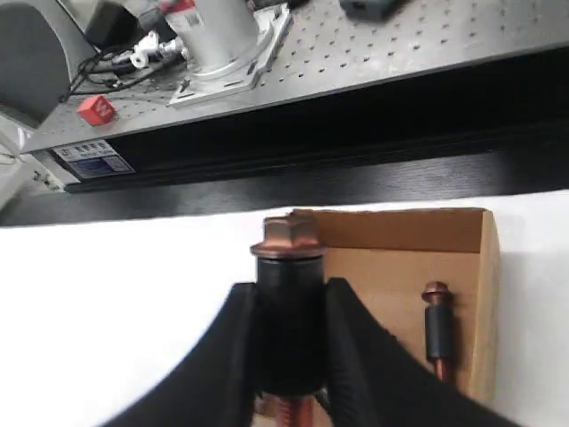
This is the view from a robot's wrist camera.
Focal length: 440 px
**Question:** Range to the sleeve at (288, 336), in inches?
**Answer:** 4 inches

**Question:** How distant is the red block at (95, 108) from the bolt at (290, 234), in inches?
**Answer:** 19 inches

**Question:** i need the depth for the bolt at (290, 234)
Measure in inches.
**Answer:** 4 inches

**Question:** Camera-to-label at (92, 161) range, in inches?
**Answer:** 20 inches

**Question:** What is the Euclidean distance between the sleeve at (288, 336) and the label at (92, 161), in inches?
**Answer:** 19 inches

**Question:** Is it the case that the red block at (95, 108) lies farther from the camera than the spot at (437, 309)? Answer yes or no.
**Answer:** yes

**Question:** camera-to-spot at (216, 276) minus camera-to-spot at (377, 307), in inches?
**Answer:** 2 inches

